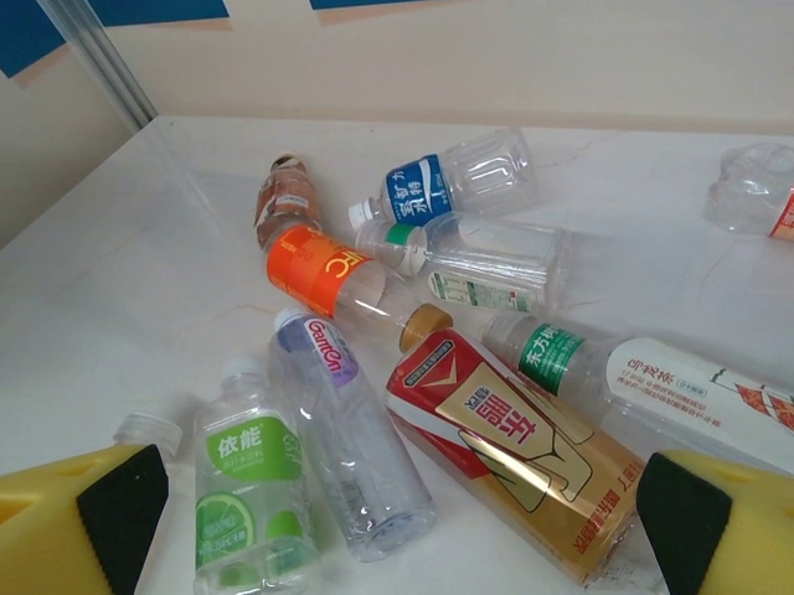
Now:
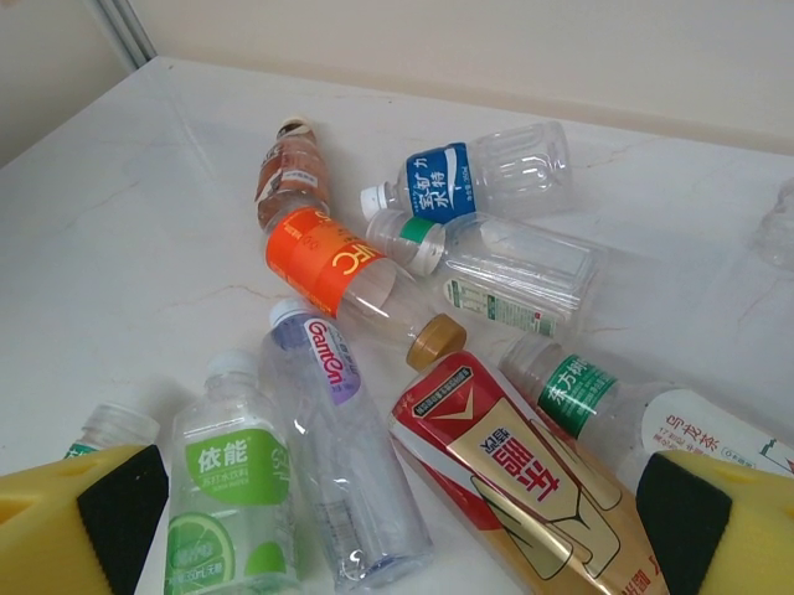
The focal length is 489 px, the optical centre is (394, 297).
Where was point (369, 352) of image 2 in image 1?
[367, 349]
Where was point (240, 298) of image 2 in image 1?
[247, 315]
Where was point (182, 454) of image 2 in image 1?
[204, 444]
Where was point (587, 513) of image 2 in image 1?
[561, 449]
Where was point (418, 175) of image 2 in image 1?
[397, 186]
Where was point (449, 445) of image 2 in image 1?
[437, 407]
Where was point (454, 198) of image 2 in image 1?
[432, 204]
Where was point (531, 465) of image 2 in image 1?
[510, 415]
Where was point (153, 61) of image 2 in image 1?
[154, 120]
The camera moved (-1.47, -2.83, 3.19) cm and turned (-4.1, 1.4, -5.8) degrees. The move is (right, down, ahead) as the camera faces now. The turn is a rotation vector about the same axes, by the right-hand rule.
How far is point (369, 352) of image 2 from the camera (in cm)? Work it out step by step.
Same point in image 1: (367, 349)
Lens distortion: small
Without the rotation = (367, 349) rotated by (4.1, -1.4, 5.8) degrees = (352, 310)
Parallax in y = 310 - 352 = -42 px
Pixels from centre = 310 - 297 = 13 px
Depth = (focal length * move down - pixels from centre * move ahead) / parallax = (489 * (-2.83) - 13 * 3.19) / (-42) = (-1383.87 - 41.47) / (-42) = -1425.34 / (-42) = 33.9 cm
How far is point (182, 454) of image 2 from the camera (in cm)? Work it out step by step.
Same point in image 1: (204, 444)
Lens distortion: small
Without the rotation = (204, 444) rotated by (4.1, -1.4, 5.8) degrees = (181, 388)
Parallax in y = 388 - 454 = -66 px
Pixels from centre = 388 - 297 = 91 px
Depth = (focal length * move down - pixels from centre * move ahead) / parallax = (489 * (-2.83) - 91 * 3.19) / (-66) = (-1383.87 - 290.29) / (-66) = -1674.16 / (-66) = 25.4 cm
